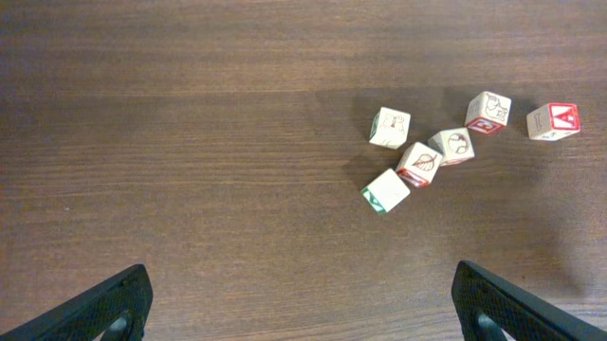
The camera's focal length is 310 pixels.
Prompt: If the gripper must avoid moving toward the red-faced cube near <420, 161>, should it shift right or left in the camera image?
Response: left

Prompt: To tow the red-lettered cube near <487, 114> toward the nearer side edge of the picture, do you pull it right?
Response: yes

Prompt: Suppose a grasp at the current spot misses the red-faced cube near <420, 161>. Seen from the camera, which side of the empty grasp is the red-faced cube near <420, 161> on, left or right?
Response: right

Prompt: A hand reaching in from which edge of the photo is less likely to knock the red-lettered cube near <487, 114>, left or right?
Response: left

